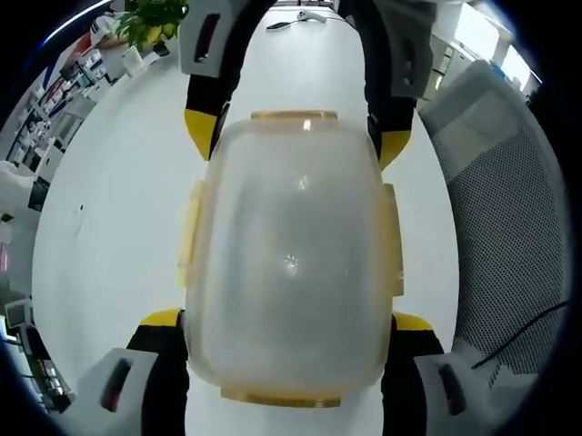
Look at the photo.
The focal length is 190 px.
Work out how far the spot at x=420, y=169 is from the camera's viewpoint. Round it. Write numbers in words.
Answer: eighteen centimetres
depth check: the spot at x=404, y=212 beyond the spot at x=301, y=94? Answer yes or no.
Answer: no
How far into the scene is the spot at x=153, y=265, counting from the camera? Round it. Write numbers in words.
Answer: seventeen centimetres
